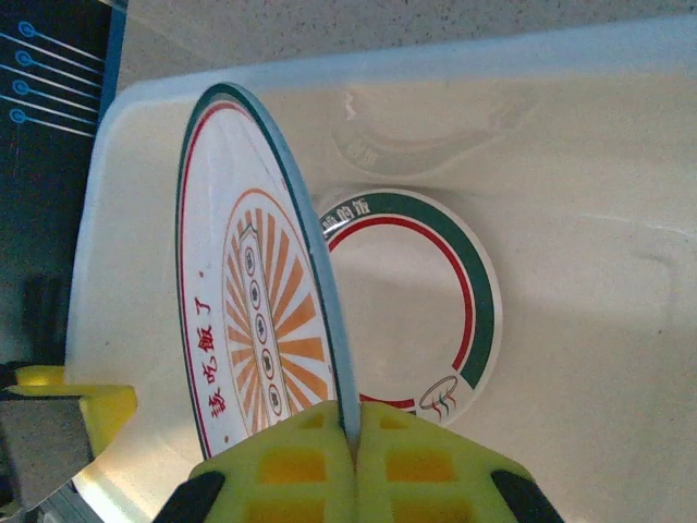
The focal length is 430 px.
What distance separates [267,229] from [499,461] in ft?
0.337

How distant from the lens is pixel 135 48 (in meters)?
0.560

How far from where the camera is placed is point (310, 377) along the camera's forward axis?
13.7cm

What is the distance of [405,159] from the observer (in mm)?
326

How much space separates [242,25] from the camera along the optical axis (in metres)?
0.441

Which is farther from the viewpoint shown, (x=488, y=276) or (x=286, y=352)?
(x=488, y=276)

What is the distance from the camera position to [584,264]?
10.07 inches

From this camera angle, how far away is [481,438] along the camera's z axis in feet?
0.948

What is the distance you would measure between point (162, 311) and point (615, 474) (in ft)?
0.989

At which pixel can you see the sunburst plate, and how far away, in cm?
(245, 338), 17.3 cm

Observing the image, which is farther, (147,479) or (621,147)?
(147,479)

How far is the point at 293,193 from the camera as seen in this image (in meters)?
0.088

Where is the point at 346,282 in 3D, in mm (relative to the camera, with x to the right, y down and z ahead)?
(-3, 13, 332)

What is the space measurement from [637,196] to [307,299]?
217 mm

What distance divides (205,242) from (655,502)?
0.276 m

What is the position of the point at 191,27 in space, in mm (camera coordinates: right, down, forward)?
(-185, -277, 492)

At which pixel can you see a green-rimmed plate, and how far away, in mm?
(435,316), 304 mm

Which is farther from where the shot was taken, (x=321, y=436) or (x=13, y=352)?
(x=13, y=352)

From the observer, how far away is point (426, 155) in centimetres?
31.6
